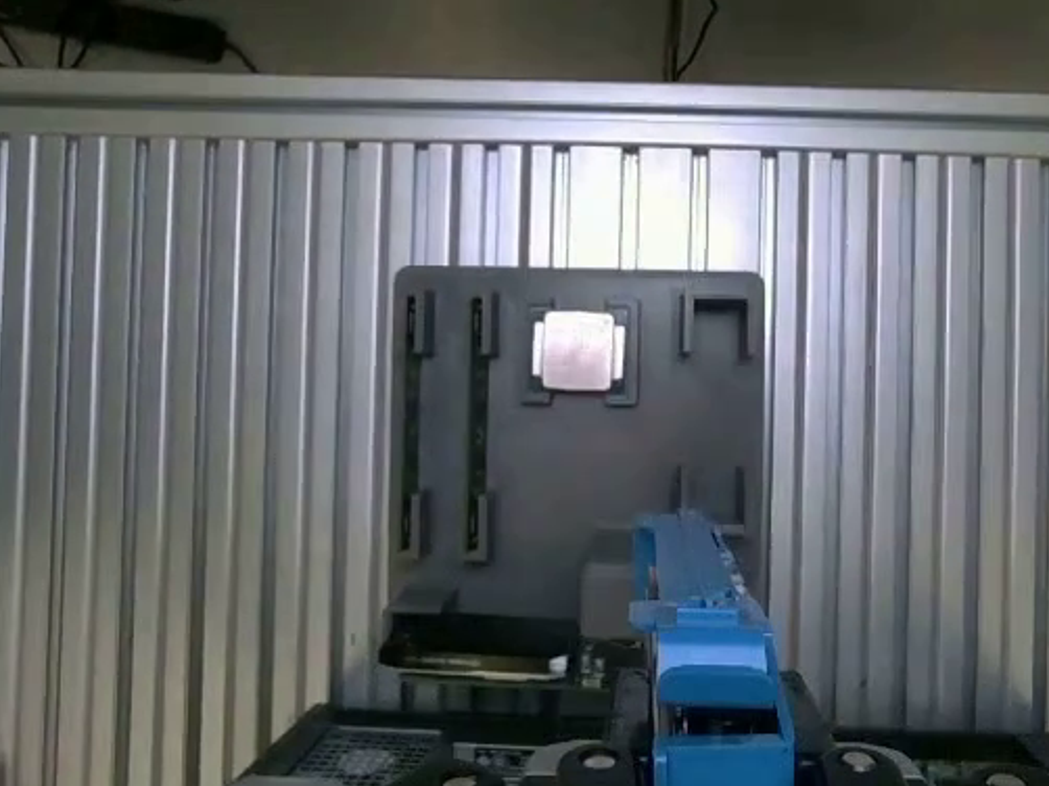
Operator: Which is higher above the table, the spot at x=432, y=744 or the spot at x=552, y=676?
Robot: the spot at x=552, y=676
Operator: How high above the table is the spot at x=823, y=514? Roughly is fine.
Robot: 0 millimeters
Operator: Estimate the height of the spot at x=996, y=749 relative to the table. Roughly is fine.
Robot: 19 millimeters
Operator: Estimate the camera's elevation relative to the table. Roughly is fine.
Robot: 464 millimeters
